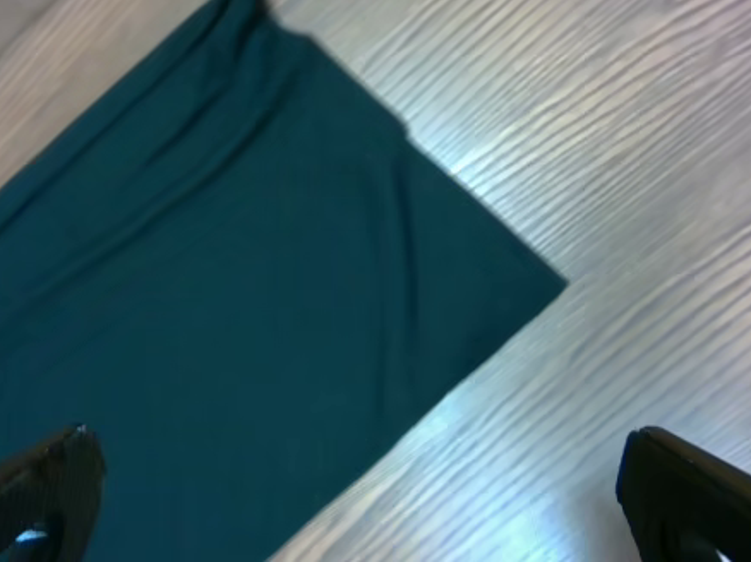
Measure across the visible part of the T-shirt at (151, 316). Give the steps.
True size ≈ 41.4 cm
Opposite edges: (22, 170), (321, 507)
Apparent size = √((321 − 22)² + (507 − 170)²) = 451 px
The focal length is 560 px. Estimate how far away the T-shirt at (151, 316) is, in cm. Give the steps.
Depth = focal length × true size ÷ apparent size = 560 × 41.4 ÷ 451 = 51.4 cm
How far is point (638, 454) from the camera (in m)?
0.09
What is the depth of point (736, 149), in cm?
39.6
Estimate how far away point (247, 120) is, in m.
0.48
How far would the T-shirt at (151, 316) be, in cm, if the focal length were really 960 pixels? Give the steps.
Depth = focal length × true size ÷ apparent size = 960 × 41.4 ÷ 451 = 88.1 cm
